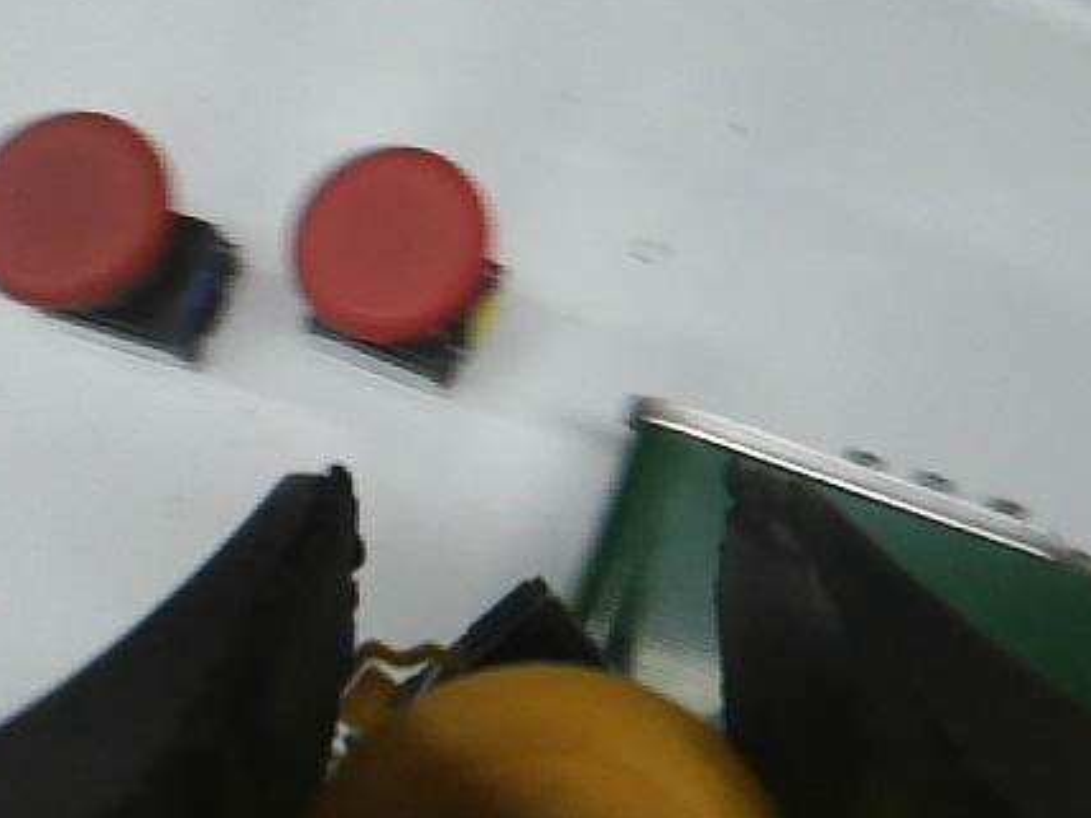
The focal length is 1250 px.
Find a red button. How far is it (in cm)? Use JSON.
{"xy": [67, 202], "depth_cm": 22.9}
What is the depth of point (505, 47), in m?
0.322
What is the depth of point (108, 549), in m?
0.284
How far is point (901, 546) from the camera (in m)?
0.227
